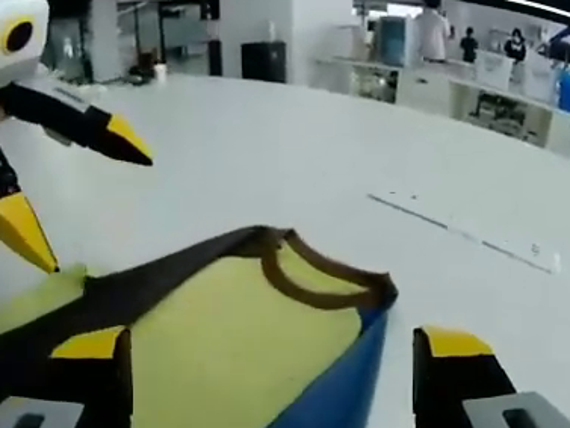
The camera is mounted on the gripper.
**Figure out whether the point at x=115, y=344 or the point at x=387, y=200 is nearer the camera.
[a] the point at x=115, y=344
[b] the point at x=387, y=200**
[a]

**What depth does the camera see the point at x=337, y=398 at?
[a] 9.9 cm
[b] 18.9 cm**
[b]

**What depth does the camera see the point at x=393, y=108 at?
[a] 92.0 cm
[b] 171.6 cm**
[a]

